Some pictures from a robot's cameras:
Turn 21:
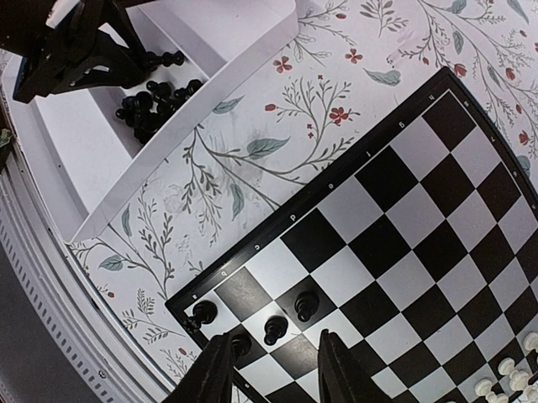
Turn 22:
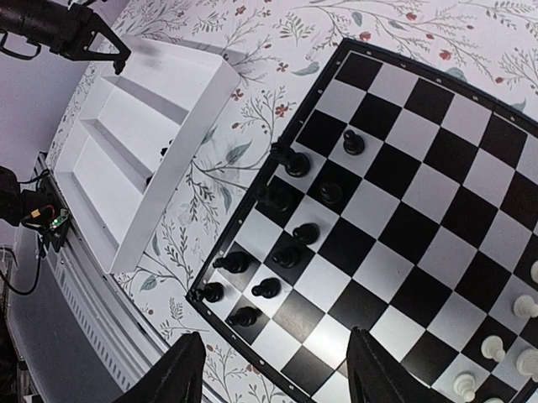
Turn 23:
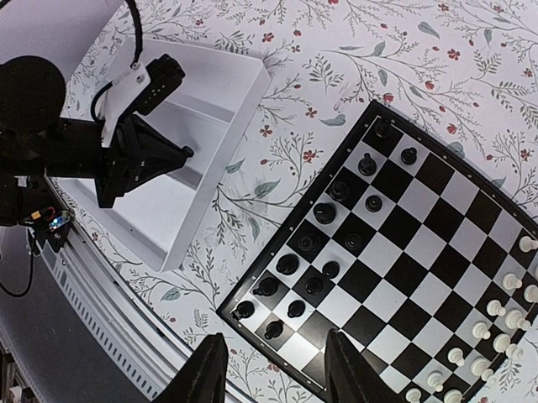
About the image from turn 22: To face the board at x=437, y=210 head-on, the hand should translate 11.1 centimetres to the right and 0.8 centimetres up.
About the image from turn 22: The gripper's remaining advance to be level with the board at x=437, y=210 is 8.8 centimetres.
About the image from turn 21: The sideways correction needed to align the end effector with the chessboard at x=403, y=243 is 8.6 centimetres to the right.
